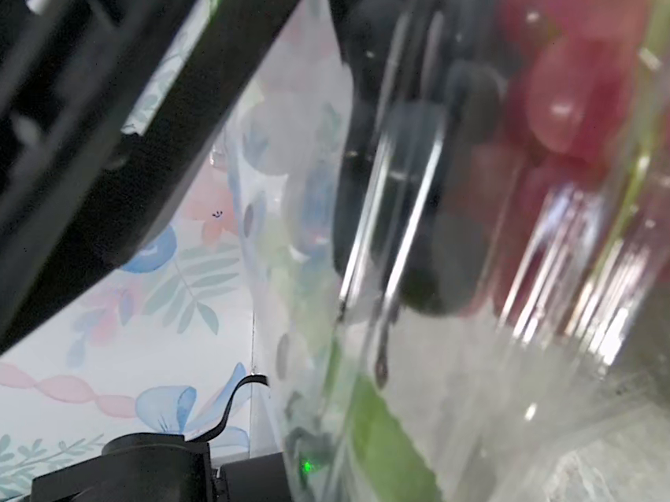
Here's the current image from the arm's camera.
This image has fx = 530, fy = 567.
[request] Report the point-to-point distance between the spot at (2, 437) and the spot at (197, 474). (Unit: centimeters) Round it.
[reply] 41
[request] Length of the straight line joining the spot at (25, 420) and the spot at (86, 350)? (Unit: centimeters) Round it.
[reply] 9
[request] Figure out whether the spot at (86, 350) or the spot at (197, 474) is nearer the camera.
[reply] spot at (197, 474)
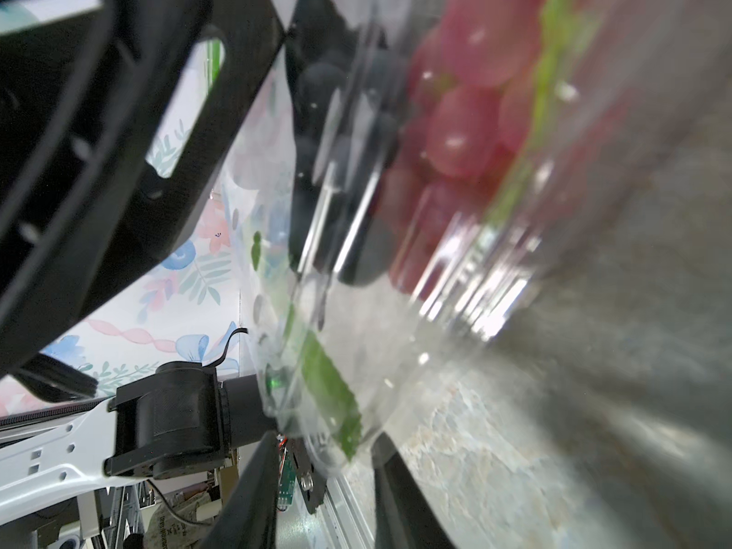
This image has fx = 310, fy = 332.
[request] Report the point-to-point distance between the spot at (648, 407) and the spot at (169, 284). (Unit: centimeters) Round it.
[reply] 64
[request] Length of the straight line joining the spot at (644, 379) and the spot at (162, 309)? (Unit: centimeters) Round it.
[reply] 67
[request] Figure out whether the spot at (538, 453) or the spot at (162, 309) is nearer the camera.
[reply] spot at (538, 453)
